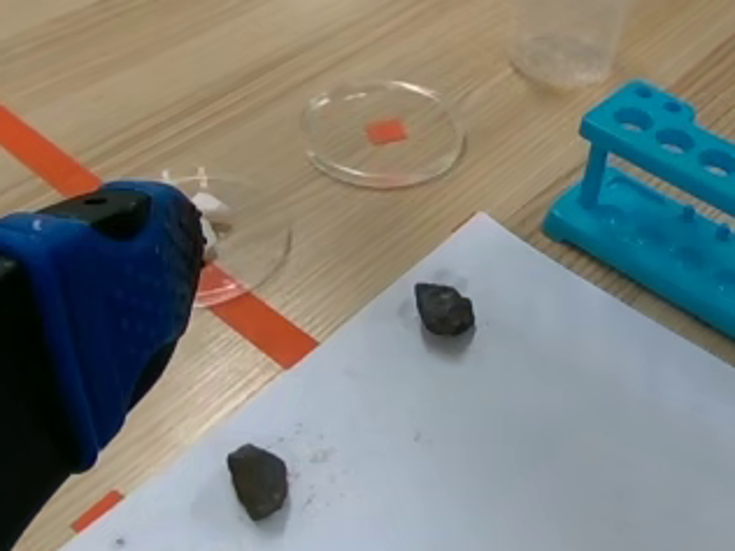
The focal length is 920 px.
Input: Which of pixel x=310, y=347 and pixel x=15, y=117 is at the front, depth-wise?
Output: pixel x=310, y=347
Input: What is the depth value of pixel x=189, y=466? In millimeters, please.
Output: 373
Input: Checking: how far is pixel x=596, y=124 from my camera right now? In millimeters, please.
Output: 411
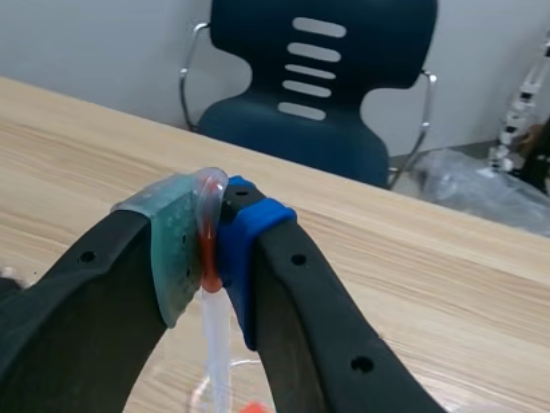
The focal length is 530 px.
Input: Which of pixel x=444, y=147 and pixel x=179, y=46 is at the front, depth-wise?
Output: pixel x=179, y=46
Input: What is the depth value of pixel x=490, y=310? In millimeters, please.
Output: 480
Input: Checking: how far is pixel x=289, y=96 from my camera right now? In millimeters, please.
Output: 1218
